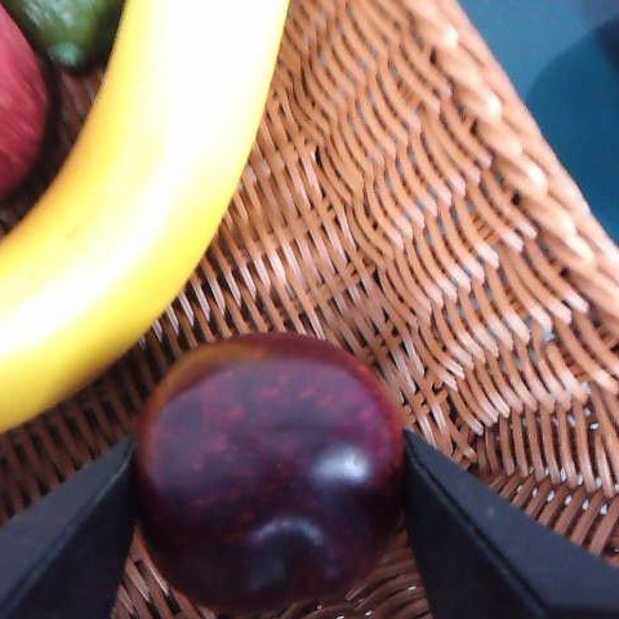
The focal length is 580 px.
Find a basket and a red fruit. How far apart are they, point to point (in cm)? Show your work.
Basket: at (406, 225), depth ≈ 16.9 cm
Red fruit: at (268, 461), depth ≈ 10.3 cm
Offset in the image plane ≈ 6.5 cm
Depth offset = 16.9 - 10.3 = 6.6 cm
Straight-line distance = √(offset in the image plane² + depth offset²) = √(6.5² + 6.6²) = 9.3 cm
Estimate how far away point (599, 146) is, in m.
0.204
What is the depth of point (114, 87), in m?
0.139
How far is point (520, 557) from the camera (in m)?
0.076
